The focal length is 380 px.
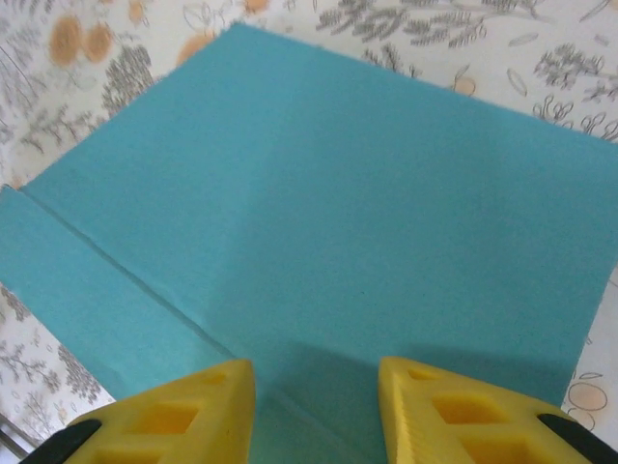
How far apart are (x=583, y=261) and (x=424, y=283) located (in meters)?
0.04

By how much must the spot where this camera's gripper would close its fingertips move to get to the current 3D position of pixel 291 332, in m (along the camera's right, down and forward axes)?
(-0.007, -0.007, 0.013)

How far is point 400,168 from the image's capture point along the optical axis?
0.13m

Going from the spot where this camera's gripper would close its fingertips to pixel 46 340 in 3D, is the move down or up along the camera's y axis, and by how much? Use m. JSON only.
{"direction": "down", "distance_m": 0.052}

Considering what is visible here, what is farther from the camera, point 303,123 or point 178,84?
point 178,84

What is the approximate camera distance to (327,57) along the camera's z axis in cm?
16.0

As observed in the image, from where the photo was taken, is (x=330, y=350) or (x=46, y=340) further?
(x=46, y=340)

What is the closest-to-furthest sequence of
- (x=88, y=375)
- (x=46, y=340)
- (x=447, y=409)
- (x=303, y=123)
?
(x=447, y=409) → (x=303, y=123) → (x=88, y=375) → (x=46, y=340)

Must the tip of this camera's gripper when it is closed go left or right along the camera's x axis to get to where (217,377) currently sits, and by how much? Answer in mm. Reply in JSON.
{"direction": "left", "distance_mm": 21}

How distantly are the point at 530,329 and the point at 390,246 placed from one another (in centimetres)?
4.3

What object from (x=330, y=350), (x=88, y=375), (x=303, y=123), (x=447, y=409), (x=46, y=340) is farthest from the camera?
(x=46, y=340)

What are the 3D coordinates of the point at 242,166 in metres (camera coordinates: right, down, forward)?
(-0.025, -0.024, 0.138)

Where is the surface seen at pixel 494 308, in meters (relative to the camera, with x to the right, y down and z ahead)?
(0.050, 0.021, 0.102)

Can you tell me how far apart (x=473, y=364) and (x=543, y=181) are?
0.06 m

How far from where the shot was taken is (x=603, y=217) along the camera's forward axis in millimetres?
109

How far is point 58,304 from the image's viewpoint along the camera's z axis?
122mm

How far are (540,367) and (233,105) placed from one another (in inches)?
5.44

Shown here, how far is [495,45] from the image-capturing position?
0.552 ft

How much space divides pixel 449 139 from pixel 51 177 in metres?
0.15

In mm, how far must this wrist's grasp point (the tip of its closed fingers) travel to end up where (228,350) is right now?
28

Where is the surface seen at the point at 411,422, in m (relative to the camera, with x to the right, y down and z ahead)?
(0.018, 0.034, 0.066)

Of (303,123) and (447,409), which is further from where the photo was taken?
(303,123)

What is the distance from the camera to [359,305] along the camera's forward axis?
0.11 metres

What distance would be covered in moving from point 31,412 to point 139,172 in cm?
28.7

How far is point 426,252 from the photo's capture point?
0.367ft

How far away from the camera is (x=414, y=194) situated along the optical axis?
4.77 inches

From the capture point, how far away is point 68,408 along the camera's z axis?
0.943 feet
